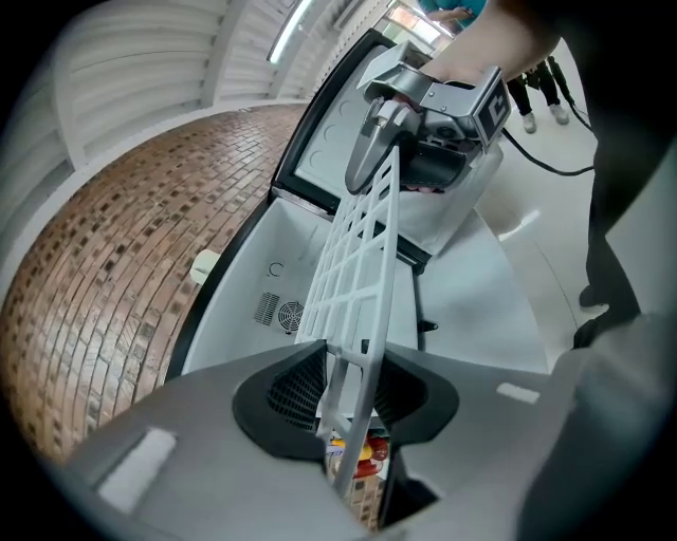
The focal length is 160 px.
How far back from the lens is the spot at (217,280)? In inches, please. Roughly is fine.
8 in.

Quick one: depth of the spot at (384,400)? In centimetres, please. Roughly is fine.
Close to 8 cm.

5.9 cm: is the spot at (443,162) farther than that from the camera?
yes

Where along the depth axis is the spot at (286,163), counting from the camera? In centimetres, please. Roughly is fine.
Somewhere near 27 cm.

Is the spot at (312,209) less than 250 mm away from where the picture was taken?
no

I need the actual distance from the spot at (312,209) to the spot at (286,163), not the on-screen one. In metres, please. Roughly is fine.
That's roughly 0.11 m.

